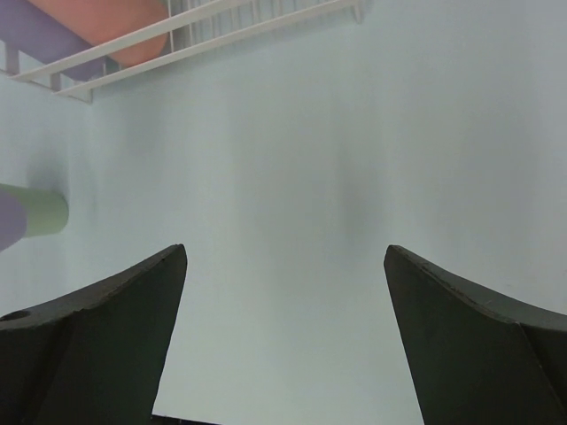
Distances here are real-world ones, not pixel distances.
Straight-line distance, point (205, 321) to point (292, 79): thirty centimetres.
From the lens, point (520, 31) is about thirty centimetres away.
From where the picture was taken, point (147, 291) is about eleven centimetres away.
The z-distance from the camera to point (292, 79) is thirty-eight centimetres.
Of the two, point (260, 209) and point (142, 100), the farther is point (142, 100).
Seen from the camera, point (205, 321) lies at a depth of forty-two centimetres.
